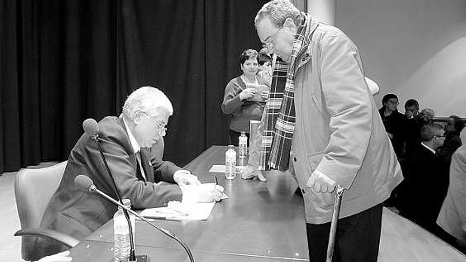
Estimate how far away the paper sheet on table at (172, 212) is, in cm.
183.3
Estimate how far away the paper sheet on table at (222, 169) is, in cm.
275.2
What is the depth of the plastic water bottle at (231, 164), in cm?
250.4
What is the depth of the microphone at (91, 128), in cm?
134.4
